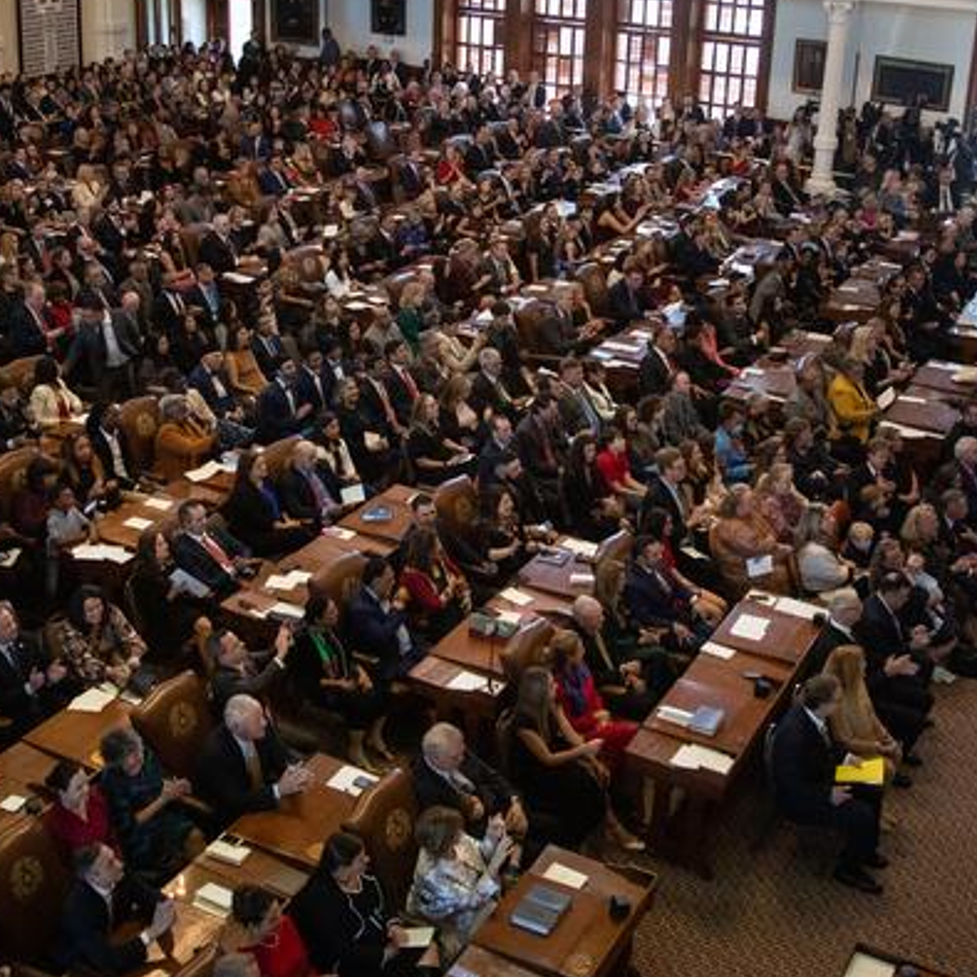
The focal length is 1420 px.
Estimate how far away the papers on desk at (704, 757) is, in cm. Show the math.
Endpoints: (673, 753), (732, 768)
Real span ≈ 32.8 cm
Apparent span = √((732 - 673)² + (768 - 753)²) = 61 px
Distance from the camera = focal length × real span / apparent span = 1420 × 32.8 / 61 = 763.5 cm
